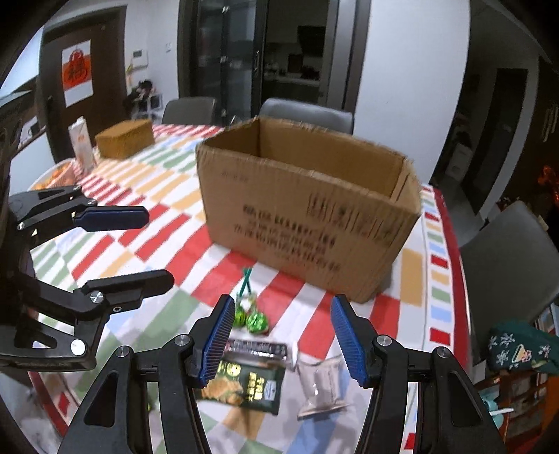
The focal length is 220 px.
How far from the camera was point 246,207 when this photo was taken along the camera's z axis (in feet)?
0.734

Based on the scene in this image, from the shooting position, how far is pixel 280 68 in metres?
2.833

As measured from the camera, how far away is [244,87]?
138.0 centimetres

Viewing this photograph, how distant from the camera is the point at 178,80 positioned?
1373mm

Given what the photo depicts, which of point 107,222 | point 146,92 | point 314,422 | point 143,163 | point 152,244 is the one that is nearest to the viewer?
point 107,222

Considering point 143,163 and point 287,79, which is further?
point 287,79

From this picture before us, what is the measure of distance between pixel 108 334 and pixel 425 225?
22.60 inches

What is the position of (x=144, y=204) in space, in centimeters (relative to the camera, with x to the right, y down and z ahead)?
(-28.0, -7.3, 36.7)

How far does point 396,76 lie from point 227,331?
1.371 m

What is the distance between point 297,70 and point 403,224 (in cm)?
383.5

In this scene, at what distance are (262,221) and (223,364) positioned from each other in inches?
6.10

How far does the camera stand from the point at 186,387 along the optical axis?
0.175ft

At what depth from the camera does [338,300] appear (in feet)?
0.353

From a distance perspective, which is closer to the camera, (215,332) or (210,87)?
(215,332)

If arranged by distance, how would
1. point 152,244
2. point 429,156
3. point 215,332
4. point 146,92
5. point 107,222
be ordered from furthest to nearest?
point 146,92 → point 429,156 → point 152,244 → point 107,222 → point 215,332

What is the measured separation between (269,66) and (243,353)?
3998mm

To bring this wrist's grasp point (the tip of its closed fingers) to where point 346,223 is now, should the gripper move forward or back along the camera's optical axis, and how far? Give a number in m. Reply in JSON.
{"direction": "forward", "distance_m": 0.050}

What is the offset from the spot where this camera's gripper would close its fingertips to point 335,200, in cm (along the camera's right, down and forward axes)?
(4.2, -6.9, 4.1)

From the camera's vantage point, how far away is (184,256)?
0.944ft

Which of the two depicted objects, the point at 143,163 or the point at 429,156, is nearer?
the point at 143,163

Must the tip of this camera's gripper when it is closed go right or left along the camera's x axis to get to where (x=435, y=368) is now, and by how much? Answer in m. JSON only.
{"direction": "right", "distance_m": 0.055}

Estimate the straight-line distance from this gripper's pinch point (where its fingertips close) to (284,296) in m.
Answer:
0.132

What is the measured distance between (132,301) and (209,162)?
162 millimetres

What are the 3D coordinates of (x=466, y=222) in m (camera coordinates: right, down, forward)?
(2.004, -0.201, 1.703)

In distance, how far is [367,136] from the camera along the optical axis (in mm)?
1157

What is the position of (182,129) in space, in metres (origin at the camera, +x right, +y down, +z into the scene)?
(-0.407, -0.454, 0.724)

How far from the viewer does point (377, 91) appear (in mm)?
935
